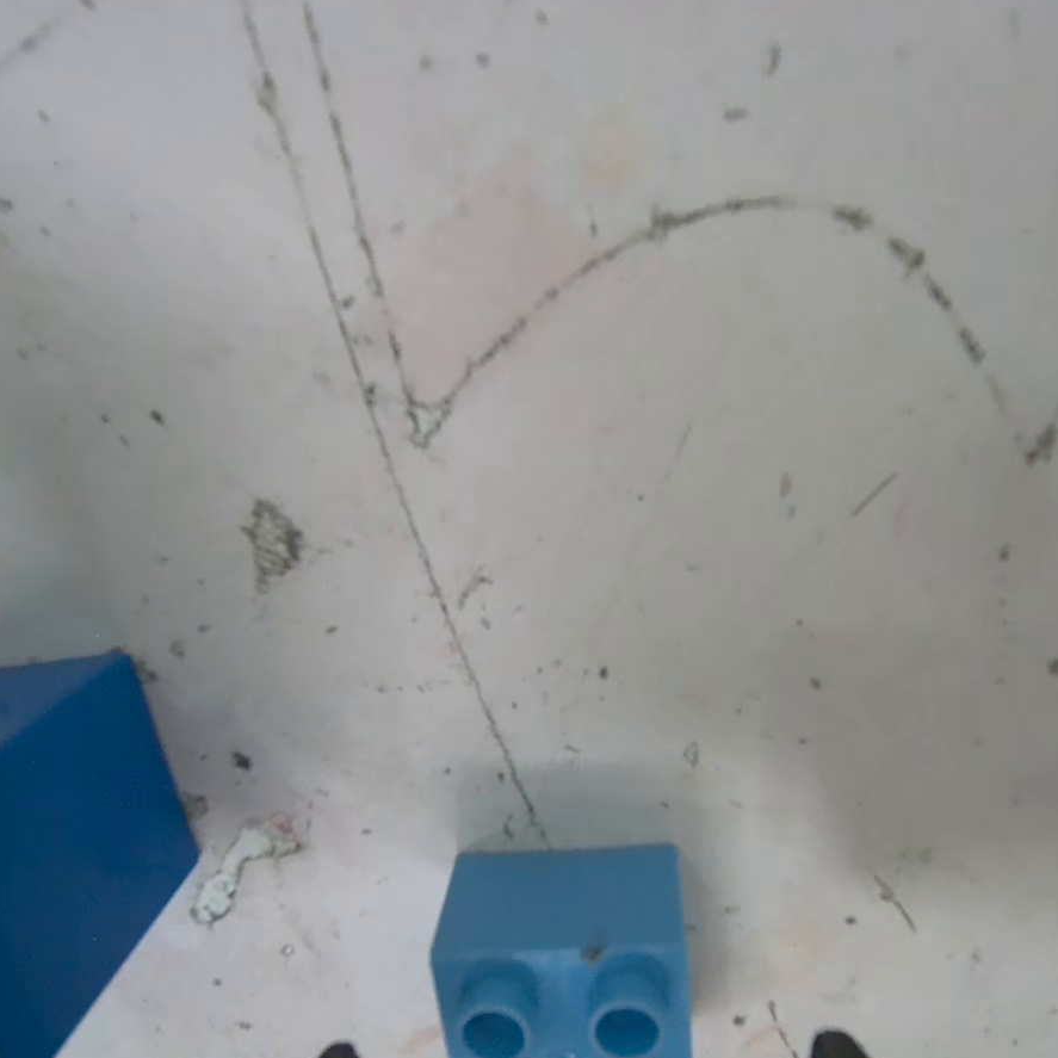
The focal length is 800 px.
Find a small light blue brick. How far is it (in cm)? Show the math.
Pixel: (560, 966)
Edge pixels: (440, 1013), (689, 1001)
Size in the image = √((689 − 440)² + (1013 − 1001)²) = 249 px
Real size ≈ 3.1 cm
Depth = focal length × real size ÷ size in the image = 800 × 3.1 ÷ 249 = 10.0 cm
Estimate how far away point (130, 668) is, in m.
0.108
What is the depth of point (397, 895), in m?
0.120
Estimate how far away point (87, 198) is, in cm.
8.8
